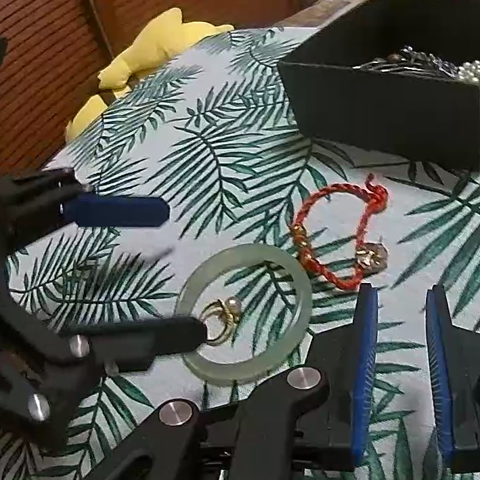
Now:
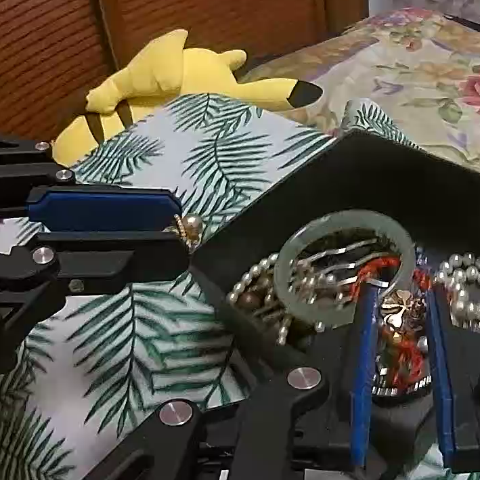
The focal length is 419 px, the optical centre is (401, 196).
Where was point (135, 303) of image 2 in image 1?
[216, 150]
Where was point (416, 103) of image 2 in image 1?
hidden
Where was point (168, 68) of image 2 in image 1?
[172, 40]
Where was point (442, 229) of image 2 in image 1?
[455, 49]
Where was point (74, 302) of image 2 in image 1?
[153, 171]
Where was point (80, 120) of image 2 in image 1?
[95, 98]
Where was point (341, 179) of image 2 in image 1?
[374, 30]
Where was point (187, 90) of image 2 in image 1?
hidden
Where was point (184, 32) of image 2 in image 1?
[179, 10]
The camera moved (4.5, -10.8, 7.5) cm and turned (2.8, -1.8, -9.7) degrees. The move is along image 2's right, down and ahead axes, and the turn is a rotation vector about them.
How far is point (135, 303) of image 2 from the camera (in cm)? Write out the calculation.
In image 1: (216, 150)
Lens distortion: too large to triangulate
Depth by eye ≈ 21.6 cm
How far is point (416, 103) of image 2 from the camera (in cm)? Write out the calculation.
In image 1: hidden, so can't triangulate
Depth by eye ≈ 97.2 cm
